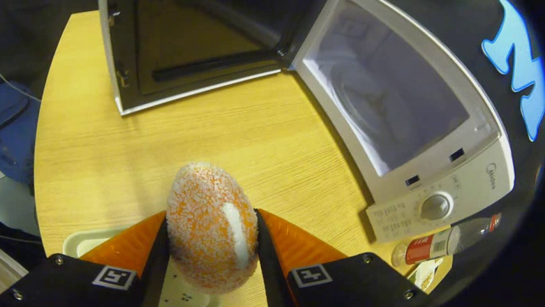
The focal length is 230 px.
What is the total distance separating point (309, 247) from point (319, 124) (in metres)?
0.323

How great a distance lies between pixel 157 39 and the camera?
0.617ft

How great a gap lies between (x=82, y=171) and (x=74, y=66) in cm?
23.8

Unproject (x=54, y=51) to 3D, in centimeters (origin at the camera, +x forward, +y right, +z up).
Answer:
(53.7, -95.8, 50.6)

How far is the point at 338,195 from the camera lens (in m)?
0.340

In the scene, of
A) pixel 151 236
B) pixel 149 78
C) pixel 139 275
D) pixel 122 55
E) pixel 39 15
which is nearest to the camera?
pixel 139 275

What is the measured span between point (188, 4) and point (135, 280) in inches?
10.27

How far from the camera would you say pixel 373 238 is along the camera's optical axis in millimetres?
331

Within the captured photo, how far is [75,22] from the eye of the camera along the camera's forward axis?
11.36 inches

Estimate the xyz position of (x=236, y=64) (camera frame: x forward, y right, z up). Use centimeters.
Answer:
(32.2, -5.1, 15.8)

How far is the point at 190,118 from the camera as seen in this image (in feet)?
0.977

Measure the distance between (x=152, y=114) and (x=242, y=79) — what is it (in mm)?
167

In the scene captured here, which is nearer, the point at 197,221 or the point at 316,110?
the point at 197,221

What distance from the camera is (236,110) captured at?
0.341 meters

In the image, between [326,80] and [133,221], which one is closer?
[133,221]

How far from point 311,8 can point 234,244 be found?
38.8 centimetres

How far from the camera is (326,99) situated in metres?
0.405

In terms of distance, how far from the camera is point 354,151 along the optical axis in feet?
1.262

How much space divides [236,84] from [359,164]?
26.9cm

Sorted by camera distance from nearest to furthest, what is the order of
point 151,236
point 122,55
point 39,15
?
1. point 151,236
2. point 122,55
3. point 39,15

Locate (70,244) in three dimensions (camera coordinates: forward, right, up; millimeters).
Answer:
(143, -191, -122)

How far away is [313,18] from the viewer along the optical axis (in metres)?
0.329

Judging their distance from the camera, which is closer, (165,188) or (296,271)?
(296,271)
